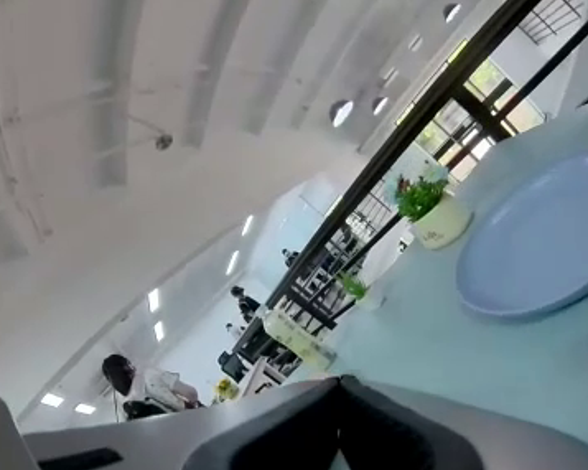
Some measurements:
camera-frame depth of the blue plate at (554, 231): 19.6 cm.
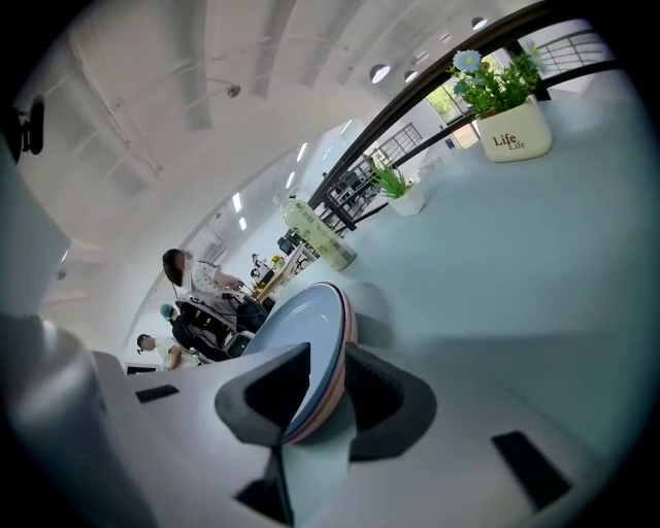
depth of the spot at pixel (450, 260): 14.9 cm.
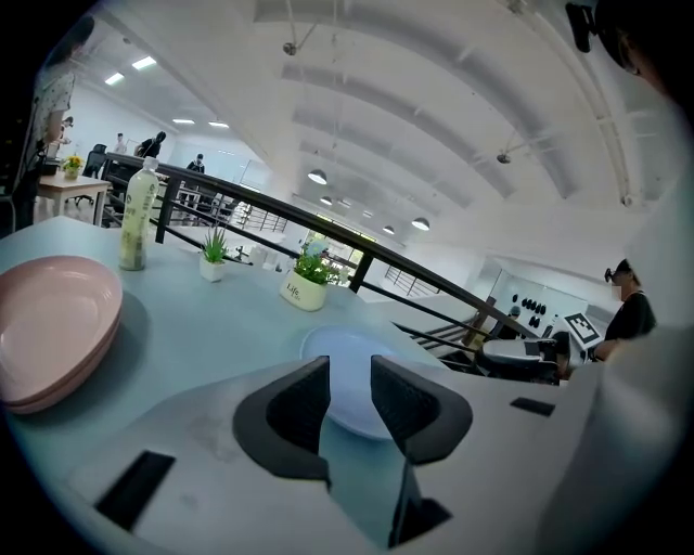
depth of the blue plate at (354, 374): 26.9 cm.
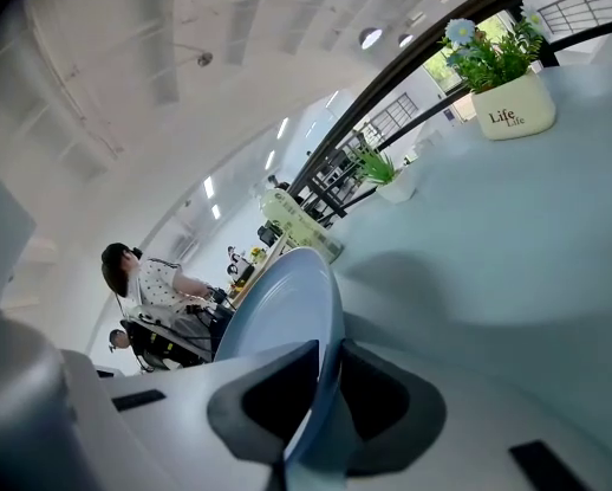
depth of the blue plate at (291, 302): 19.4 cm.
